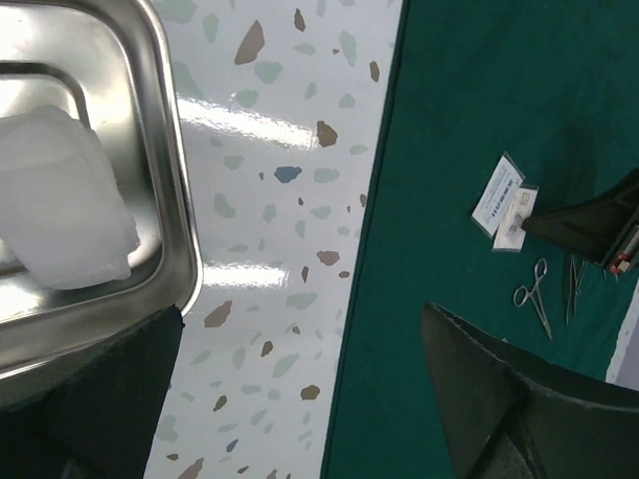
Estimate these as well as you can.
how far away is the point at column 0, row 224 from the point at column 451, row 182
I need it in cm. about 31.2 cm
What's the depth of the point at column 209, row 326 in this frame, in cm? about 26.5 cm
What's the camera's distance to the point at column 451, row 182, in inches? about 13.9 in
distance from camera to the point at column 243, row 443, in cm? about 30.5 cm
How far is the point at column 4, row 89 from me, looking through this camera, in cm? about 18.1 cm
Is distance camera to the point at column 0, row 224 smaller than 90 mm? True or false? false
